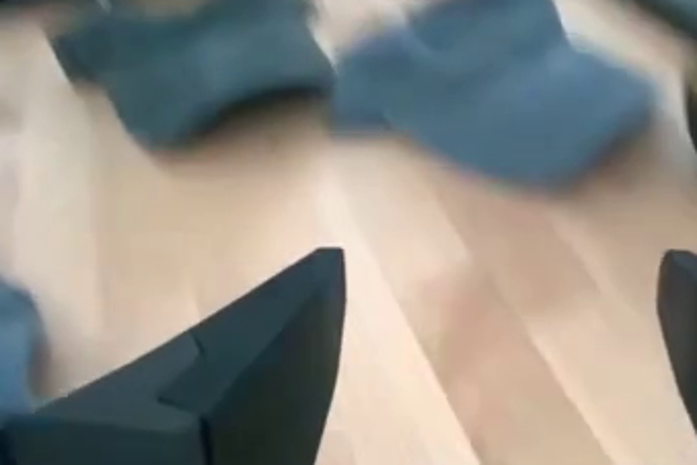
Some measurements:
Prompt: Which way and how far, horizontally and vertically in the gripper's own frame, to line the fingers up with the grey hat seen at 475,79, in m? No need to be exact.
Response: 0.01 right, 0.03 down

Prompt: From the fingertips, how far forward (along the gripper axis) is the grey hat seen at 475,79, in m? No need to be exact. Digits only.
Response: 0.32

